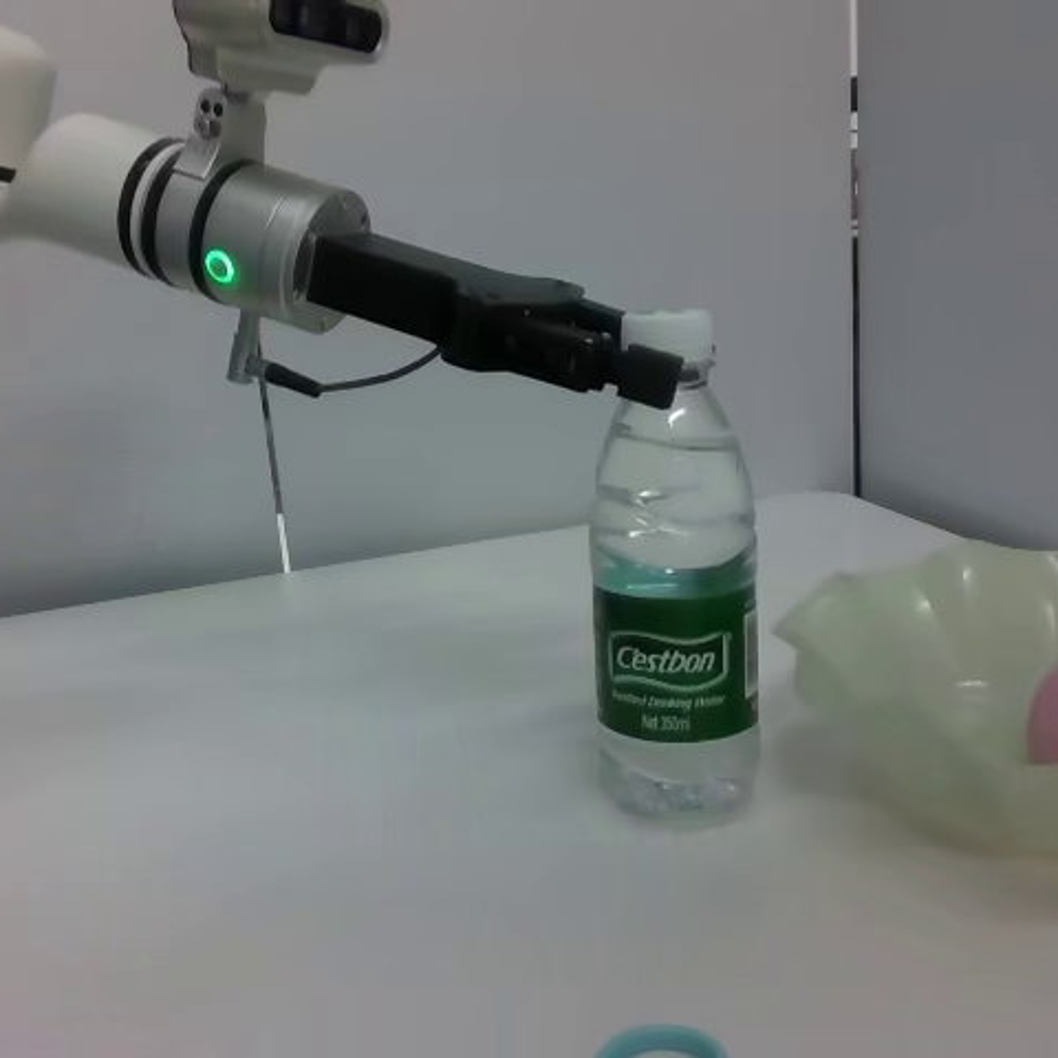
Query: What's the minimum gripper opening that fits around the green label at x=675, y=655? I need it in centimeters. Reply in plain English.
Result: My estimate is 5.5cm.
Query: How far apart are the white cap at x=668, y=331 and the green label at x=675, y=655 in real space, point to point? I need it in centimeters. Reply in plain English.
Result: Close to 11.0cm.
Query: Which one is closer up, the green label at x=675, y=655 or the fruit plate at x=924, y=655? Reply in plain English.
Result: The green label sits closer.
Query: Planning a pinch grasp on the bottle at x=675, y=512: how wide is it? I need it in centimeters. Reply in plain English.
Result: 5.5cm, roughly.
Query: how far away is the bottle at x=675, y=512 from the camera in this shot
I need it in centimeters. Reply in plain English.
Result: Estimated at 45.1cm.
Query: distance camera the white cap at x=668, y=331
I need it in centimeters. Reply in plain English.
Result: Its depth is about 44.4cm.
